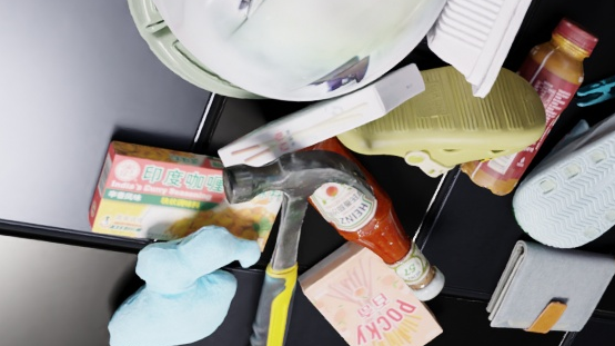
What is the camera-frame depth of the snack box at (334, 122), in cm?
82.8
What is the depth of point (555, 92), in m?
0.934
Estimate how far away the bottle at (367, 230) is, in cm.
93.7
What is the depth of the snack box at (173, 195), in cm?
88.6
